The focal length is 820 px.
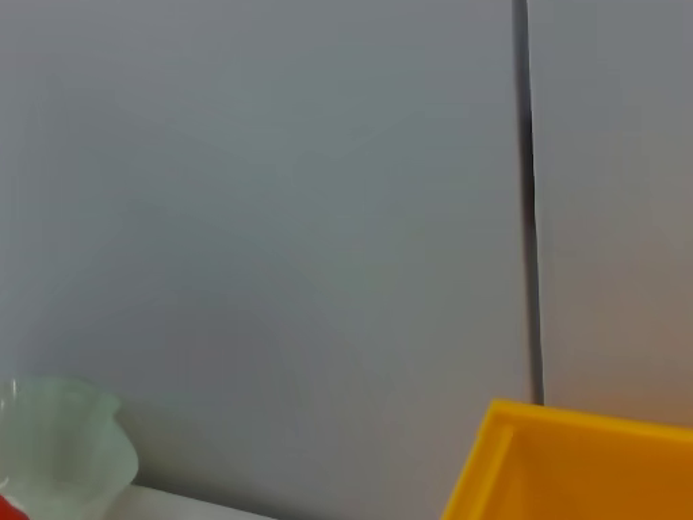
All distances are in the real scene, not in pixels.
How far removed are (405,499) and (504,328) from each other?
0.12 meters

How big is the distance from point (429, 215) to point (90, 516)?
0.23 metres

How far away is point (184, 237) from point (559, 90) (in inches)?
8.09

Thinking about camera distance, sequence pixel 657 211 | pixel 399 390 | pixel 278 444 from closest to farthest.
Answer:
pixel 657 211 → pixel 399 390 → pixel 278 444

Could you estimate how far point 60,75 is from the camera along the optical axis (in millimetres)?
405

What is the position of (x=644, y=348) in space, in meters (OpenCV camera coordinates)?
(0.118, 0.035, 0.326)

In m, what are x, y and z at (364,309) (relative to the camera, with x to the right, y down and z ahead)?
(0.009, 0.023, 0.383)

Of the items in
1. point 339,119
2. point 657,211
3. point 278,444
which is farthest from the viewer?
point 278,444

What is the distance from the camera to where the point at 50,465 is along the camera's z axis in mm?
504

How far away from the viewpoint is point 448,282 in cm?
35.6

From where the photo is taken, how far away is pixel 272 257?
395 mm

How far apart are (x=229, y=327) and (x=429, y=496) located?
0.13 meters

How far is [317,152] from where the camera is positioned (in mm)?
356

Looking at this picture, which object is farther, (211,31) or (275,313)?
(275,313)

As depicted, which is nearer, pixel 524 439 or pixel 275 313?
pixel 524 439

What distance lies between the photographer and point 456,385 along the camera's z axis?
378mm

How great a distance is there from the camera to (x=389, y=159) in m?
0.34

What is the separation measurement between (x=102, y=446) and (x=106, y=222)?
0.13 meters

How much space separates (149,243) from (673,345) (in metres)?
0.26

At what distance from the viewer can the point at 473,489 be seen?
0.29 m

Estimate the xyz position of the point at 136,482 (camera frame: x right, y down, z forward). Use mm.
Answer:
(-132, 140, 522)

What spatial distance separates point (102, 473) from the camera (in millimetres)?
458
